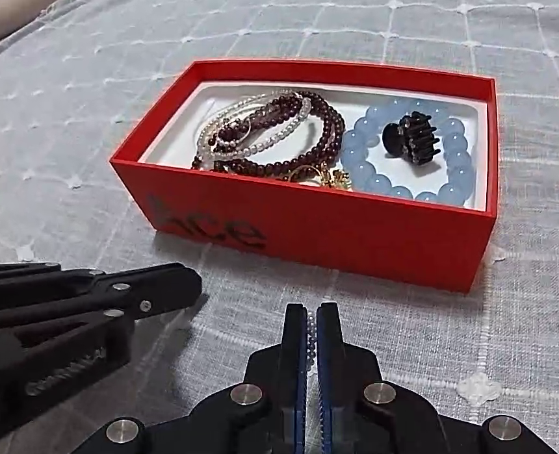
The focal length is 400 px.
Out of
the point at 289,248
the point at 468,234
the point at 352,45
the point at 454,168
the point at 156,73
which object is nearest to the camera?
the point at 468,234

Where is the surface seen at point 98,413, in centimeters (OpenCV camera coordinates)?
(-9.1, 9.2, 17.0)

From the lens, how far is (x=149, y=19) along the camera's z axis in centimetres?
47.4

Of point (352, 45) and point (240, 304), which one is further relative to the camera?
point (352, 45)

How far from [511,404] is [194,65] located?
0.813ft

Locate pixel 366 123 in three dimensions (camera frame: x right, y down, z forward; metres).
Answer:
(0.042, -0.050, 0.187)

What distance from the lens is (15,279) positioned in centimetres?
14.9

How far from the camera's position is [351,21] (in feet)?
1.111

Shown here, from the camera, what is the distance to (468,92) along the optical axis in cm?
18.0

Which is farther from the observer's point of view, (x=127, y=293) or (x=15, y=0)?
(x=15, y=0)

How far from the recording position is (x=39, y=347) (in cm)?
9.4

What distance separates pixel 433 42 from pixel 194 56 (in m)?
0.223

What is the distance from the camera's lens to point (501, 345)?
0.478 feet

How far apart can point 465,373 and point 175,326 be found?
136 millimetres

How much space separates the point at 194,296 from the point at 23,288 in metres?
0.083

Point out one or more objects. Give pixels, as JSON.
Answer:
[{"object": "thin white pearl strand", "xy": [309, 337]}, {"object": "pale blue bead bracelet", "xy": [376, 182]}, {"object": "dark red bead strand", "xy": [318, 110]}]

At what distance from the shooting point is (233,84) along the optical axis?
9.10 inches

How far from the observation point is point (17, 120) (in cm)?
39.7
